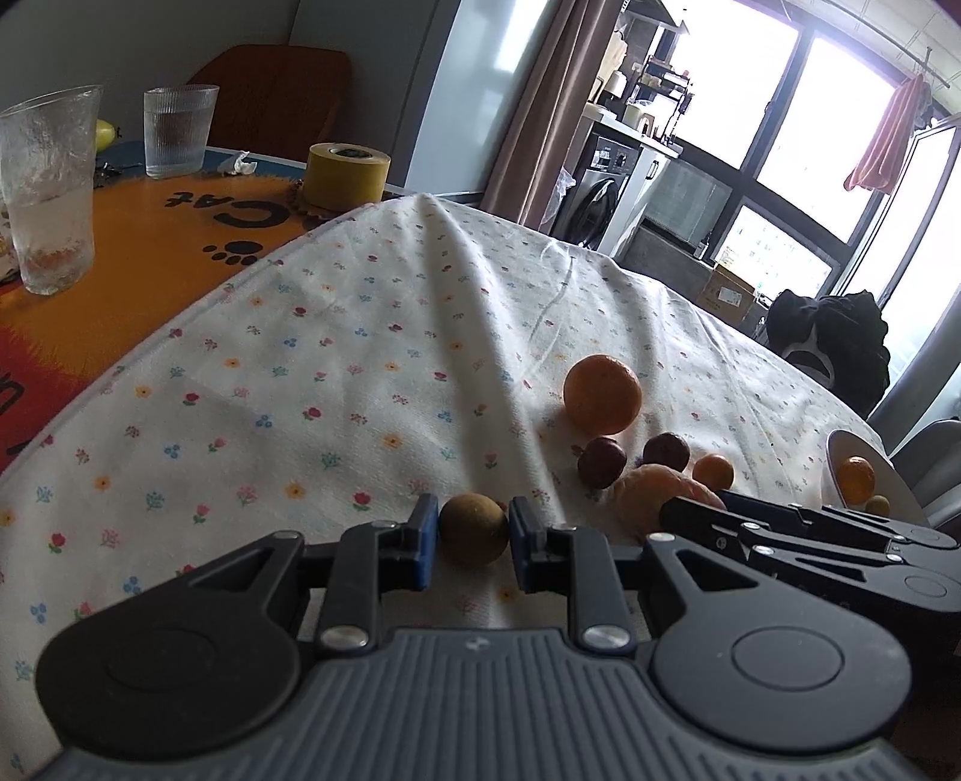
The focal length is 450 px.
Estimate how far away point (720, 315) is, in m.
2.172
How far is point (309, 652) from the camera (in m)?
0.057
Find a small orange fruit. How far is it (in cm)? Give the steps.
Pixel: (602, 388)
Edges: (583, 358), (619, 431)
Span in pixels = sqrt((619 - 583)^2 + (431 - 358)^2) = 81 px
Physical span ≈ 4.3 cm
Distance = focal length * physical span / span in pixels = 450 * 4.3 / 81 = 23.9 cm
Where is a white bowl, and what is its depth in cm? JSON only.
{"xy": [842, 443], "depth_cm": 27.8}
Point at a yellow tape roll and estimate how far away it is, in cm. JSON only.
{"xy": [345, 177], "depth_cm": 35.2}
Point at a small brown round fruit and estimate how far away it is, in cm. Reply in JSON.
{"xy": [472, 524], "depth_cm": 13.6}
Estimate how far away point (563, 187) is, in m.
1.337
